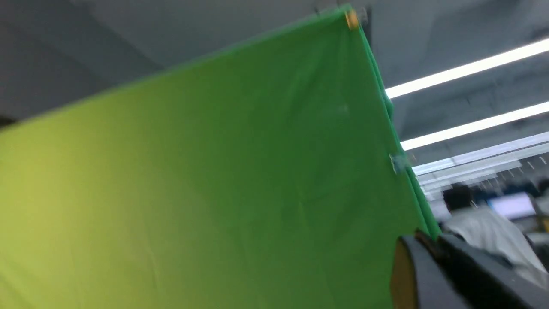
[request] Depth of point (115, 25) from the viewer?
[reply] ~2.34 metres
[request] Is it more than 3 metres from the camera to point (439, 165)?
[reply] yes
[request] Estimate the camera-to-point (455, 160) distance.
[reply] ~4.57 metres
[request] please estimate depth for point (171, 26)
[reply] ~2.43 metres
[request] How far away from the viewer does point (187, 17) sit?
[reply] ~2.39 metres
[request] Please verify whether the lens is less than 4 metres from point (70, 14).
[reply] yes
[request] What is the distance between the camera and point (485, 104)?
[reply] ~4.11 metres
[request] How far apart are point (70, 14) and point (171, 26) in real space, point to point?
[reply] ~0.55 metres
